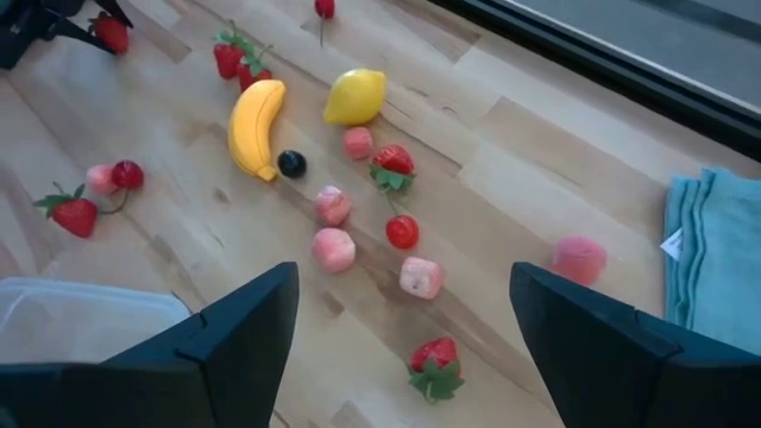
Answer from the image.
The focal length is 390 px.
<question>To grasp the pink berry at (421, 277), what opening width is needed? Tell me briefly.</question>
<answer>The true width of the pink berry at (421, 277) is 29 millimetres.</answer>
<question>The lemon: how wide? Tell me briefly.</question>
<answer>The lemon is roughly 44 millimetres across.</answer>
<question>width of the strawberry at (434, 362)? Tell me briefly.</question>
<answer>The span of the strawberry at (434, 362) from edge to edge is 31 millimetres.</answer>
